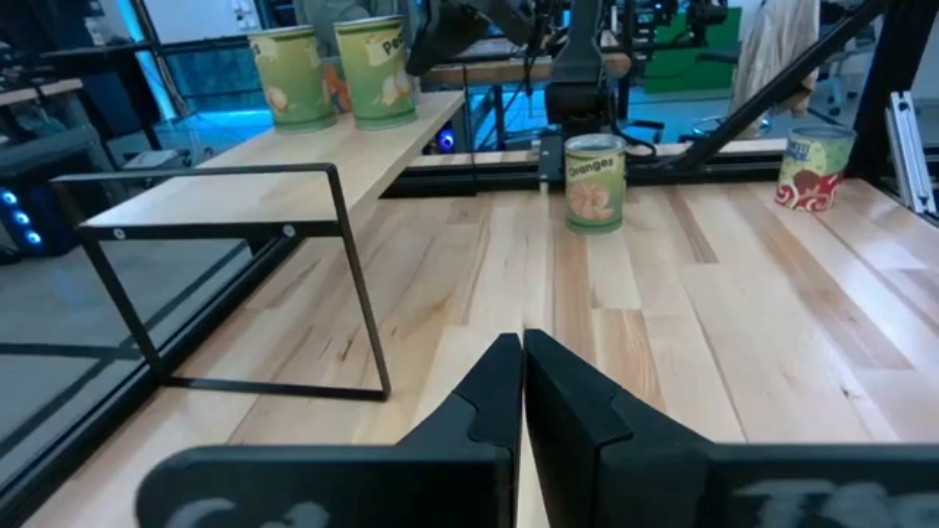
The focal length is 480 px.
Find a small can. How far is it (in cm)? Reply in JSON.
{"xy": [298, 97], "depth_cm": 48.6}
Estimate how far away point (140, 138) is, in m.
3.550
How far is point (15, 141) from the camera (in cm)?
278.1
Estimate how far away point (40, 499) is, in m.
0.305
